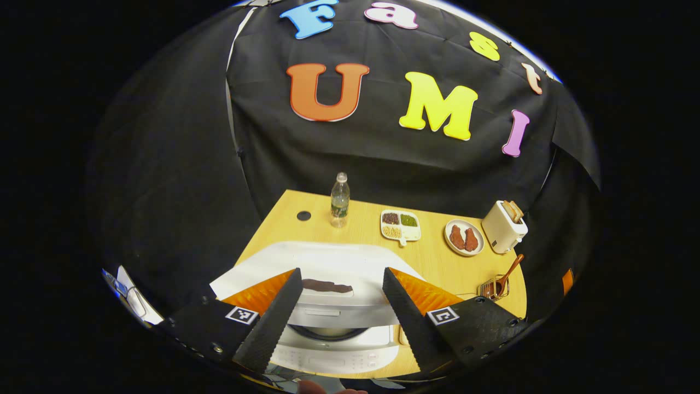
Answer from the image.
1. What's farther from the viewpoint: the spot at pixel (227, 139) or the spot at pixel (465, 252)?
The spot at pixel (227, 139)
2. Report the depth difference of the spot at pixel (431, 200) with respect to the spot at pixel (439, 277).
36.6 centimeters
3. Which has more distance from the camera: the spot at pixel (315, 120) or the spot at pixel (407, 314)?
The spot at pixel (315, 120)
4. How far are the spot at pixel (439, 277) and the spot at pixel (315, 120) from each other?
79.6 centimeters
5. Estimate the distance between the camera and the spot at pixel (217, 255).
69.8 centimeters
